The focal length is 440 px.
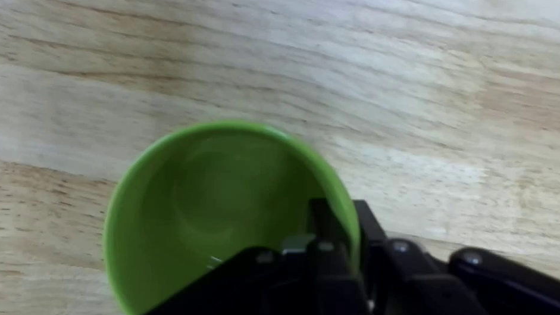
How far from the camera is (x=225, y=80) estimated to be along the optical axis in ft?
0.756

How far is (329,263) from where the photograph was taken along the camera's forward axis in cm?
11.8

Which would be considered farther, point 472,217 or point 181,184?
point 472,217

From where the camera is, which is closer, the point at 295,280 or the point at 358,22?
the point at 295,280

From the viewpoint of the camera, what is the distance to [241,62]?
23.0 cm

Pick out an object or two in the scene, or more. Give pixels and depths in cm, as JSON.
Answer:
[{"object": "mug", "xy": [229, 193], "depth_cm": 21.7}]

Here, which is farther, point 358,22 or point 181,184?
point 358,22

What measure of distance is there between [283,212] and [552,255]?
0.157m

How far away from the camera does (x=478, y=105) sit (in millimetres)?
240

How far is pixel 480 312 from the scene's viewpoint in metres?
0.093

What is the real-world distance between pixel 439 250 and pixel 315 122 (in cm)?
10.1

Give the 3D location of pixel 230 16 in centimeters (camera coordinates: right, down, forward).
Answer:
(-2.6, -7.2, 22.7)

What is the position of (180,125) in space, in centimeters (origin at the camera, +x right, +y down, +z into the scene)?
(-5.3, -1.7, 23.1)

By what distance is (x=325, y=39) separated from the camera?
0.231m

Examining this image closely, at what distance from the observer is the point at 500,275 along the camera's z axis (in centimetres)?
11.4

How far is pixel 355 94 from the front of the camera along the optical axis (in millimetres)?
235

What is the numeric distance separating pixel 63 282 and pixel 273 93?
156mm

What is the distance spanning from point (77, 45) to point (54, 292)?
136 mm
